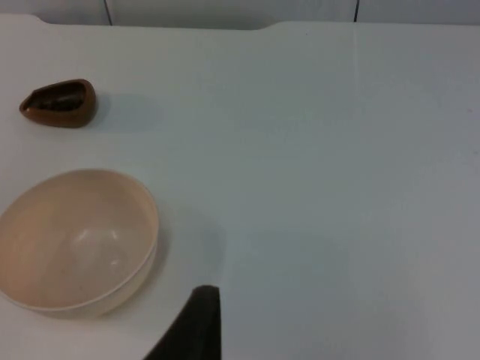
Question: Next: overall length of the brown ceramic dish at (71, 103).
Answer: close to 9.5 centimetres

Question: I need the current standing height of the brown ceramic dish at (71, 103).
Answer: I'd say 2.9 centimetres.

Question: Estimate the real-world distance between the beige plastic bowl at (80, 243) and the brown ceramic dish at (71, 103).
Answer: The distance is about 22.1 centimetres.

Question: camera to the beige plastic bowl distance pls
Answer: The beige plastic bowl sits about 46.2 centimetres away.

